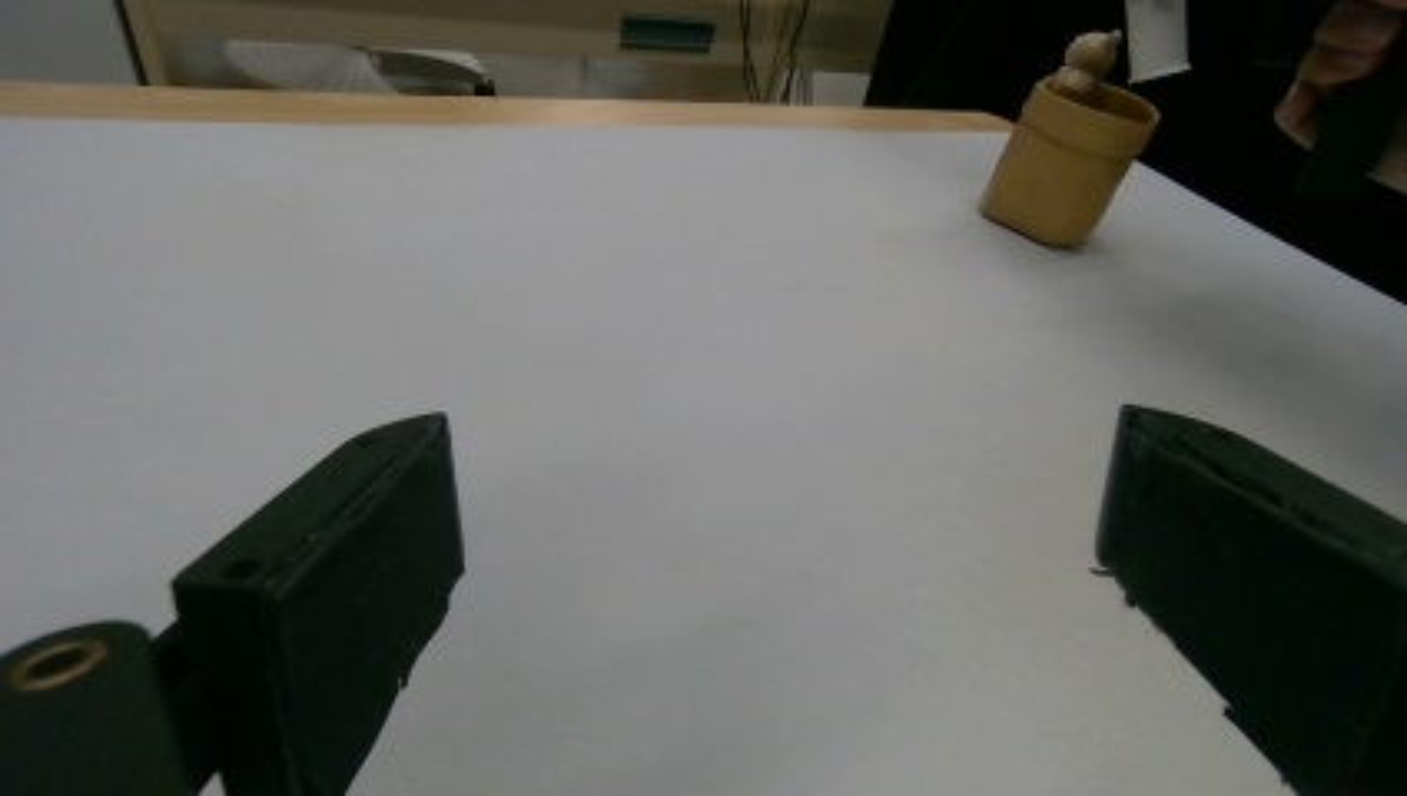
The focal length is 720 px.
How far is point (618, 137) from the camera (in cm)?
41.0
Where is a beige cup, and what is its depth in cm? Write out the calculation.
Pixel: (1076, 140)
Edge pixels: (1014, 133), (1115, 183)
Size in the image = √((1115 − 1014)² + (183 − 133)²) = 113 px
Actual size ≈ 6.0 cm
Depth = focal length × actual size / size in the image = 720 × 6.0 / 113 = 38.2 cm
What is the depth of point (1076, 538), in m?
0.236
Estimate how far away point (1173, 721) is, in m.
0.190
